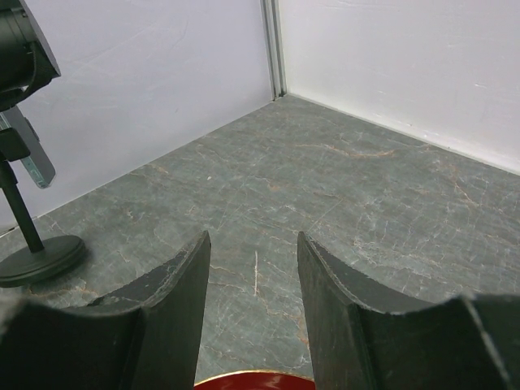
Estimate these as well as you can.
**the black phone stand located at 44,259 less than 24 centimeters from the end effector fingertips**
nope

